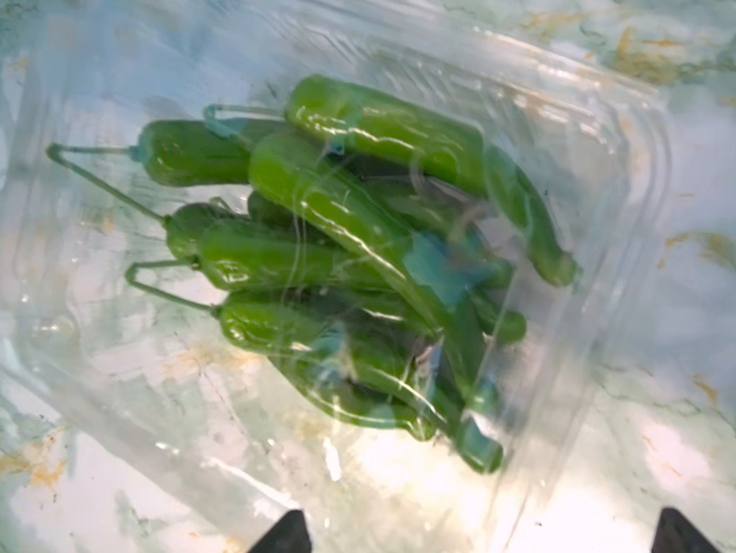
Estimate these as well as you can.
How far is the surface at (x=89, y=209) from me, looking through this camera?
About 25.2 centimetres from the camera.
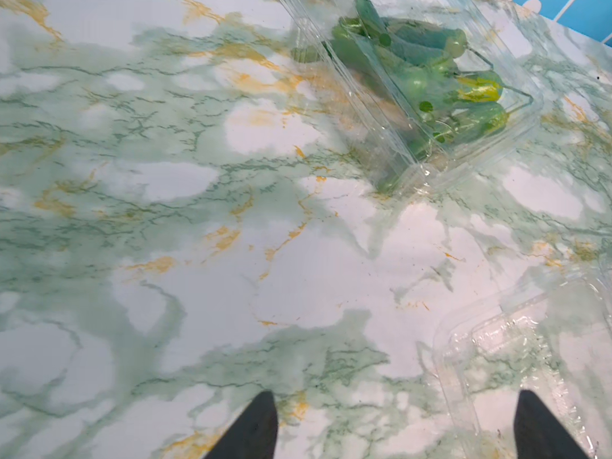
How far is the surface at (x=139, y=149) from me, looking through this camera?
About 24.1 centimetres from the camera.
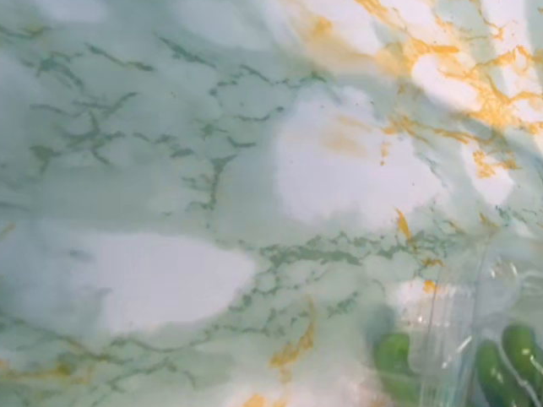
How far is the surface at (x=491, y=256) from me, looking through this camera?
About 20.1 centimetres from the camera.
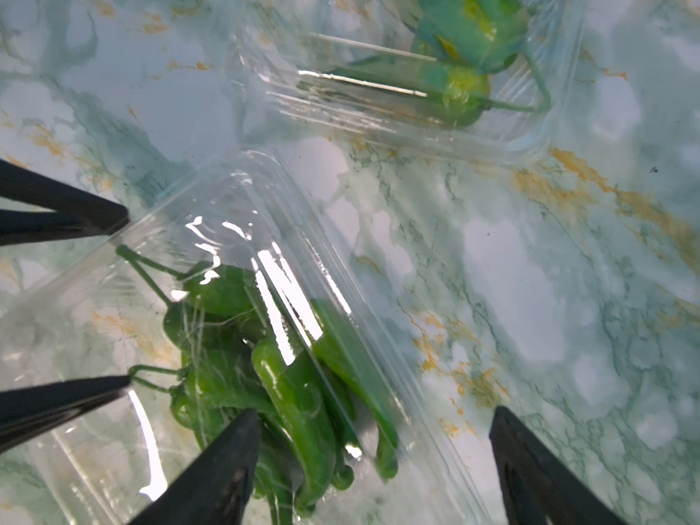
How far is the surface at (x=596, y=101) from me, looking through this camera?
About 15.4 centimetres from the camera.
